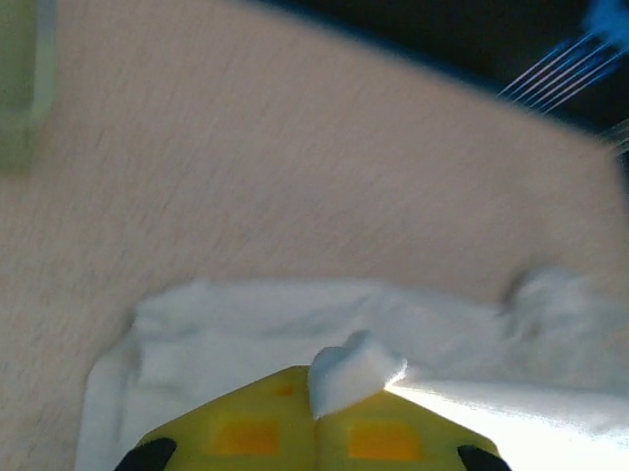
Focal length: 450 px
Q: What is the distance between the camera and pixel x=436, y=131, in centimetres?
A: About 55.5 cm.
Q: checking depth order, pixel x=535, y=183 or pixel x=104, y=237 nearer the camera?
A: Pixel x=104, y=237.
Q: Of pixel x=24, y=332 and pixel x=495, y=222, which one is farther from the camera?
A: Pixel x=495, y=222.
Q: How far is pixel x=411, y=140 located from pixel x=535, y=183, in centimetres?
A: About 21.9 cm.
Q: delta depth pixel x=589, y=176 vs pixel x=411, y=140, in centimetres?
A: About 17.6 cm.
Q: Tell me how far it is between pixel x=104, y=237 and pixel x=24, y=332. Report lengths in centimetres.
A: About 8.1 cm.
